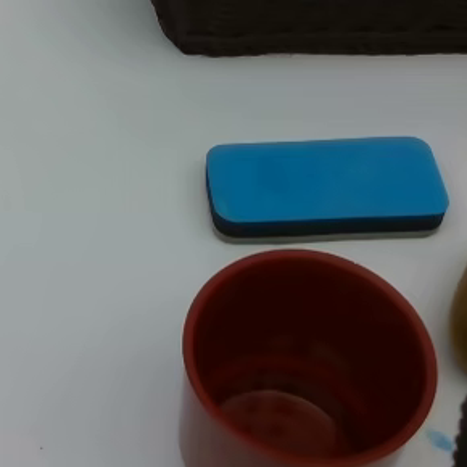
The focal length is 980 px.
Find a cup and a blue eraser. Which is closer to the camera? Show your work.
Cup: pixel (309, 359), depth: about 40.3 cm
Blue eraser: pixel (345, 185), depth: about 48.0 cm
Compare the depths: 40.3 < 48.0
Closer: cup
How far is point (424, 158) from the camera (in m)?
0.491
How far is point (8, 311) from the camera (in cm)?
45.0
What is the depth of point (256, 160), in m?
0.487
